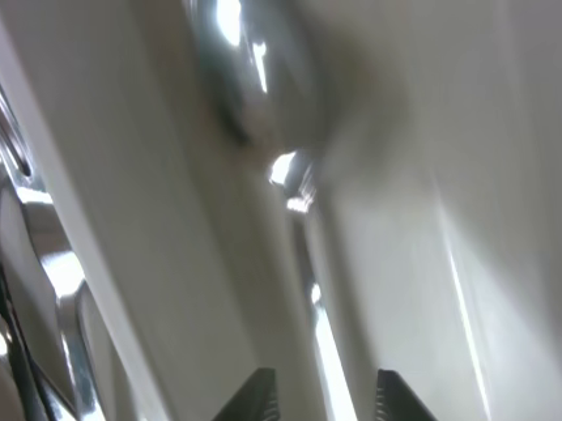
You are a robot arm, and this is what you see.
From the fingertips, the distance to the spoon at (263, 71) comes to 9 centimetres.
